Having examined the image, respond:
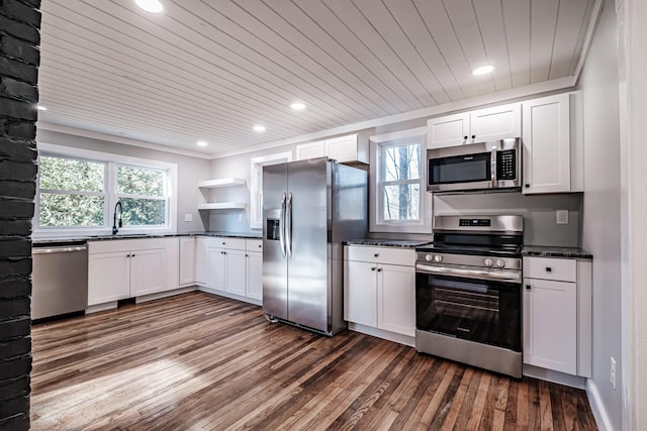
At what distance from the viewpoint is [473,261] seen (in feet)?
7.86

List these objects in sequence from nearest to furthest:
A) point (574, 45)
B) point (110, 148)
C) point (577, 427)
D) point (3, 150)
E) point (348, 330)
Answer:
point (3, 150) → point (577, 427) → point (574, 45) → point (348, 330) → point (110, 148)

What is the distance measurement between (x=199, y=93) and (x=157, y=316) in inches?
104

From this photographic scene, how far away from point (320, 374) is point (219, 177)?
4.16 m

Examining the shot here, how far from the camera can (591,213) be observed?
2047 millimetres

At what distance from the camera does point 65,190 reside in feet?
13.1

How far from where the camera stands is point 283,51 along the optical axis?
2.19 meters

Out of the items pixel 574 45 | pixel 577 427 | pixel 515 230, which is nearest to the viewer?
pixel 577 427

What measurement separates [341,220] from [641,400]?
2444mm

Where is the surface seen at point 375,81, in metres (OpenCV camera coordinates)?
(0.46, -1.18, 2.65)

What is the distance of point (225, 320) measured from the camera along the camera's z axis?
11.6 feet

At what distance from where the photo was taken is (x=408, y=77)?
8.45 ft

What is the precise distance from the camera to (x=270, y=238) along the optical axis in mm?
3559

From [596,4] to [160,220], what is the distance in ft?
18.2

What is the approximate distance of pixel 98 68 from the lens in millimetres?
2412

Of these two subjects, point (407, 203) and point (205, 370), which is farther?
point (407, 203)

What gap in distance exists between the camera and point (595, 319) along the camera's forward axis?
191cm

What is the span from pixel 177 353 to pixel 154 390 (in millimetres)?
575

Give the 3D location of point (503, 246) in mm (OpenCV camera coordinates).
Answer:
(1538, 267, 2586)

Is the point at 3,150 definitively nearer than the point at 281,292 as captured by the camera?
Yes

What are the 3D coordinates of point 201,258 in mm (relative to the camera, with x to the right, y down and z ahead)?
(-1934, 690, 4816)

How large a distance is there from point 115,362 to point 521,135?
3.83m

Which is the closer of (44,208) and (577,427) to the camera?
(577,427)
